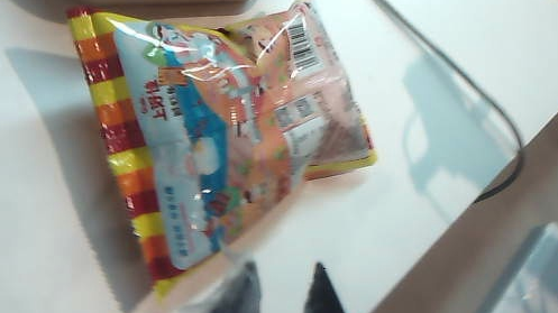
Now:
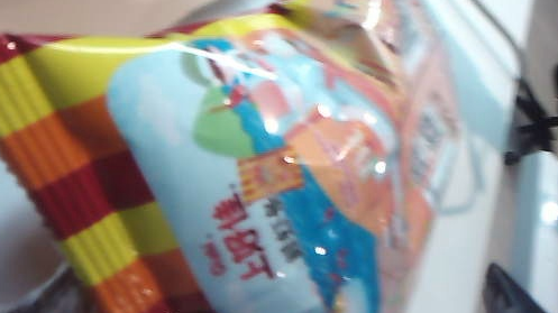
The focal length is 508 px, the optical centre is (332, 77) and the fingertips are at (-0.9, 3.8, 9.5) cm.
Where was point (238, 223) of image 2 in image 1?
[154, 92]
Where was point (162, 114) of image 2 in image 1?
[132, 43]
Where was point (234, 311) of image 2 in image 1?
[148, 131]
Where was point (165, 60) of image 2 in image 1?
[140, 25]
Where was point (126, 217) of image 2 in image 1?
[113, 81]
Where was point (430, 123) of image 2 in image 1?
[305, 104]
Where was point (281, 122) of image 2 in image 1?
[183, 58]
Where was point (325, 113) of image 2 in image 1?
[208, 62]
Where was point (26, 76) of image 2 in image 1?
[89, 21]
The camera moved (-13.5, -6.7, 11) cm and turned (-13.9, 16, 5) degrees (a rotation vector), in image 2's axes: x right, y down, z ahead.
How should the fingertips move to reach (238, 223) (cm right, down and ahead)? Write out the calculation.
Match in image 1: (154, 92)
Lens distortion: small
With the camera's turn undone = (154, 92) rotated by (13.9, -16, -5) degrees = (-38, -16)
Parallax in x = -38 − 238 = -276 px
Pixels from centre = -38 − 332 = -370 px
Depth = (focal length × move right − pixels from centre × move ahead) / parallax = (508 × (-13.5) − (-370) × 11) / (-276) = (-6858 − (-4070)) / (-276) = -2788 / (-276) = 10.1 cm
Right of the camera = (x − centre x) × depth / focal length = (238 − 332) × 10.1 / 508 = -1.9 cm
Down from the camera = (y − centre y) × depth / focal length = (223 − 77) × 10.1 / 508 = 2.9 cm
Offset = (right, down, depth) − fingertips = (-1.9, 2.9, 10.1) − (-0.9, 3.8, 9.5) = (-1.0, -0.9, 0.6) cm
Would the fingertips close on that exact spot? maybe
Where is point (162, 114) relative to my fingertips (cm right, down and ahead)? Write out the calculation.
Match in image 1: (132, 43)
Lens distortion: small
With the camera's turn undone = (132, 43) rotated by (13.9, -16, -5) degrees = (-83, -75)
Parallax in x = -83 − 162 = -245 px
Pixels from centre = -83 − 332 = -415 px
Depth = (focal length × move right − pixels from centre × move ahead) / parallax = (508 × (-13.5) − (-415) × 11) / (-245) = (-6858 − (-4565)) / (-245) = -2293 / (-245) = 9.4 cm
Right of the camera = (x − centre x) × depth / focal length = (162 − 332) × 9.4 / 508 = -3.1 cm
Down from the camera = (y − centre y) × depth / focal length = (114 − 77) × 9.4 / 508 = 0.7 cm
Offset = (right, down, depth) − fingertips = (-3.1, 0.7, 9.4) − (-0.9, 3.8, 9.5) = (-2.2, -3.1, -0.1) cm
Would the fingertips close on that exact spot? no
